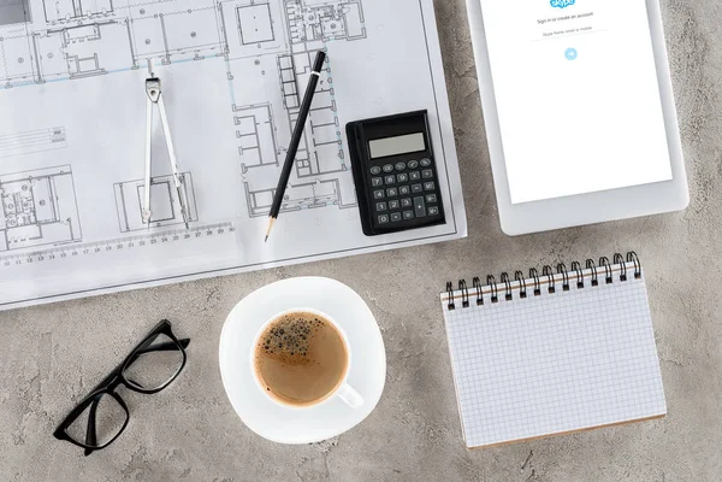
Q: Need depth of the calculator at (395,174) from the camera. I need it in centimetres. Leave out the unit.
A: 94.6
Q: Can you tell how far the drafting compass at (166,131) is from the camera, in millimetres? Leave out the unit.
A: 953
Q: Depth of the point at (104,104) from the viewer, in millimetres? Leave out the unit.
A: 963
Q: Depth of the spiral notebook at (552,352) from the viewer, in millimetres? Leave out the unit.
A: 959
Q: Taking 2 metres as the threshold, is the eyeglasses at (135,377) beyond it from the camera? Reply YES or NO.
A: NO
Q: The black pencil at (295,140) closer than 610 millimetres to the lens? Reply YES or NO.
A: NO
